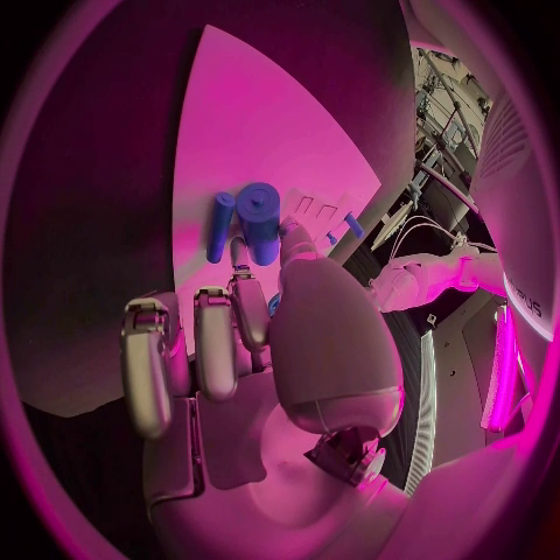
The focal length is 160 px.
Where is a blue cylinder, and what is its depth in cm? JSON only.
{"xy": [259, 221], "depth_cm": 11.3}
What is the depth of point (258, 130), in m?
0.086
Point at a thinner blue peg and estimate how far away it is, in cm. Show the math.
Location: (221, 228)
Endpoints: (214, 263), (226, 193)
Apparent size = √((226 − 214)² + (263 − 193)²) = 71 px
Actual size ≈ 4.9 cm
Distance from the camera = focal length × actual size ÷ apparent size = 160 × 4.9 ÷ 71 = 11.0 cm
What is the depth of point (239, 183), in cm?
10.9
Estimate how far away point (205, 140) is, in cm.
7.2
